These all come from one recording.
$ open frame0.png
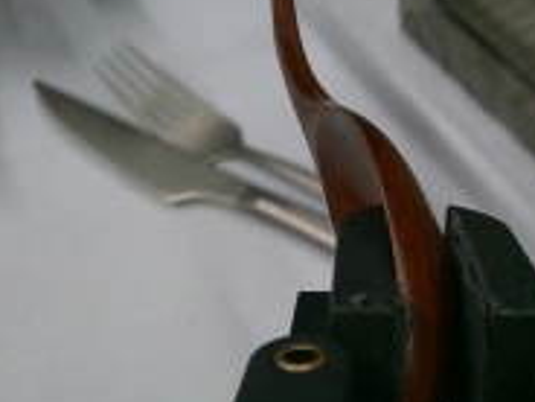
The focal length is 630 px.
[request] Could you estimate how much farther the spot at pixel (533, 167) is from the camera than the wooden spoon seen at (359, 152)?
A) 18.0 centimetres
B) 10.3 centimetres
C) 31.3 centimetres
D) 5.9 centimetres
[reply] B)
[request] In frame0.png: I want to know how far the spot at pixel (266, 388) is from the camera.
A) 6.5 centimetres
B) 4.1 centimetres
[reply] A)
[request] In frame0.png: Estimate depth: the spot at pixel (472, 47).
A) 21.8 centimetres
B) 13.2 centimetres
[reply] A)
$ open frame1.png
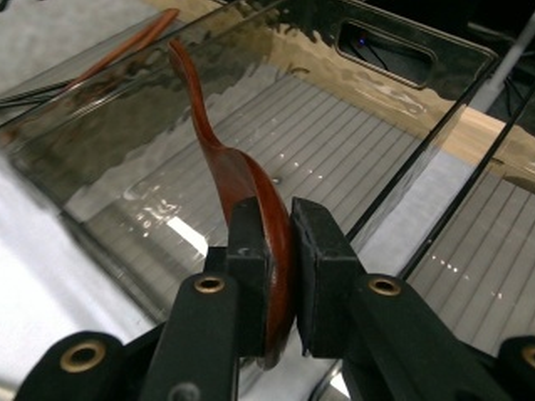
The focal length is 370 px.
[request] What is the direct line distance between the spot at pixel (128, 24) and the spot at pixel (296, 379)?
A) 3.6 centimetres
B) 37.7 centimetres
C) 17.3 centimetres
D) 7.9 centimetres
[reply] B)
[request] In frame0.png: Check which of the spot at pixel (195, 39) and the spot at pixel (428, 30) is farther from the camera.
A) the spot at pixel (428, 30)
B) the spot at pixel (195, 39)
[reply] B)
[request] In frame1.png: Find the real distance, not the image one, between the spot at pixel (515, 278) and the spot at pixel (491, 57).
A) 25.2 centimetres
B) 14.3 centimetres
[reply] B)
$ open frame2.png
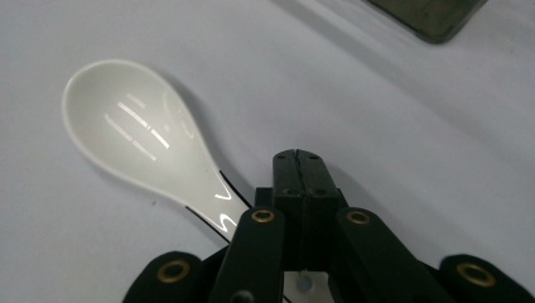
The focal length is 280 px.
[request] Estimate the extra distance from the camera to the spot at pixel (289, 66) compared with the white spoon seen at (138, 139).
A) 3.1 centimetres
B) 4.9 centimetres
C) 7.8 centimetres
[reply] A)
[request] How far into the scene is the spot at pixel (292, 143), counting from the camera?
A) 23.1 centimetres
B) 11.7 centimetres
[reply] B)
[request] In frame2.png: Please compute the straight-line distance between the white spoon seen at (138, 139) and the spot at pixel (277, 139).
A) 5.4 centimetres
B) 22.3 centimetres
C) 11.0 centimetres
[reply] A)
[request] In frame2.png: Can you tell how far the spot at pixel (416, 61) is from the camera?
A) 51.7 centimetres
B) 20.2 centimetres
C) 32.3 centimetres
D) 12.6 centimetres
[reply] D)
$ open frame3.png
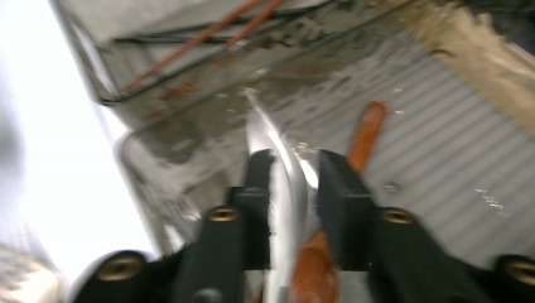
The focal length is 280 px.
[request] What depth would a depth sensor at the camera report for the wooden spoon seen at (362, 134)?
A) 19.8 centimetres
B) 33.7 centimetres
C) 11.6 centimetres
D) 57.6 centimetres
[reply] A)
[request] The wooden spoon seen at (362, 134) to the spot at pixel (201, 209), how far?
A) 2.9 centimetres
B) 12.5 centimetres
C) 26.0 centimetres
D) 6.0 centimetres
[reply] B)
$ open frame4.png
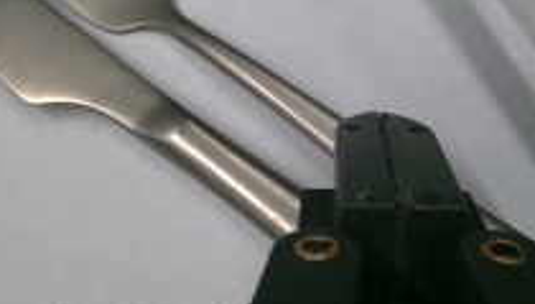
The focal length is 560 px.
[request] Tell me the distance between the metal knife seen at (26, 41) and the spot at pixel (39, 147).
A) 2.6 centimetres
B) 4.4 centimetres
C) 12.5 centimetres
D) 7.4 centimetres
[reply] A)
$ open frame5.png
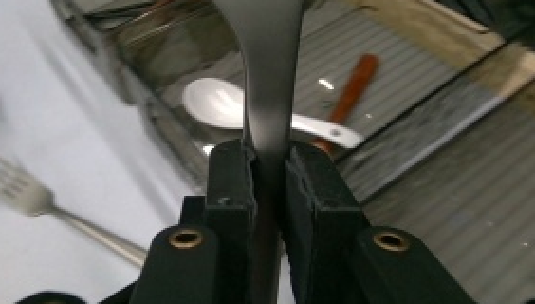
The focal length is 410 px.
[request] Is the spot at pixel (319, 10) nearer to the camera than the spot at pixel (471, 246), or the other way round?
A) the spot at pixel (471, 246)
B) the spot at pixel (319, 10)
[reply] A)
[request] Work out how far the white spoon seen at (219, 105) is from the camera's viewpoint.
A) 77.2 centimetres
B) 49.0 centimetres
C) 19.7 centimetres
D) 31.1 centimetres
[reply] D)
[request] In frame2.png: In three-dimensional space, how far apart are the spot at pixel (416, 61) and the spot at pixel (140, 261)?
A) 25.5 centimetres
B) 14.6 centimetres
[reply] B)
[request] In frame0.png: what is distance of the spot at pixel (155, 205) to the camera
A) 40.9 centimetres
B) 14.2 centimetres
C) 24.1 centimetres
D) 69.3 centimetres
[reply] C)
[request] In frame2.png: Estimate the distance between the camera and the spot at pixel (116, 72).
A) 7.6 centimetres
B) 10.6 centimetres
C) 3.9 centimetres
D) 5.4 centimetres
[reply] B)
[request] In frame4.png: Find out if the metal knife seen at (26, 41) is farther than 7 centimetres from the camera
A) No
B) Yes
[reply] B)
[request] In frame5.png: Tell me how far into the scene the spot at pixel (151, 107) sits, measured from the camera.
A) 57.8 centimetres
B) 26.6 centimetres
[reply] B)
